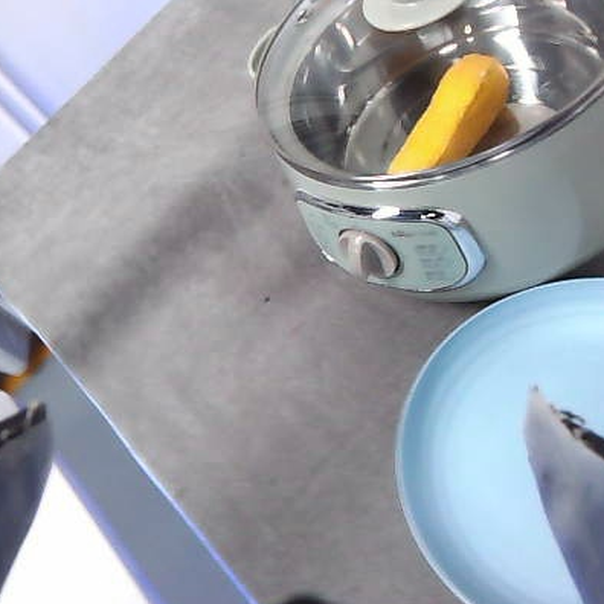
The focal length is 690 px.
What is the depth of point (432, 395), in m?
0.419
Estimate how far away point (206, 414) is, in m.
0.501
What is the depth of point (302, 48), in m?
0.484
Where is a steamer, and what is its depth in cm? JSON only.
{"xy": [571, 215], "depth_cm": 37.9}
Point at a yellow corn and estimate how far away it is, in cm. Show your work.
Position in the image: (450, 118)
Edge pixels: (427, 107), (481, 139)
Span in the image = √((481 − 427)² + (139 − 107)²) = 63 px
True span ≈ 4.1 cm
Depth = focal length × true span / span in the image = 690 × 4.1 / 63 = 44.9 cm
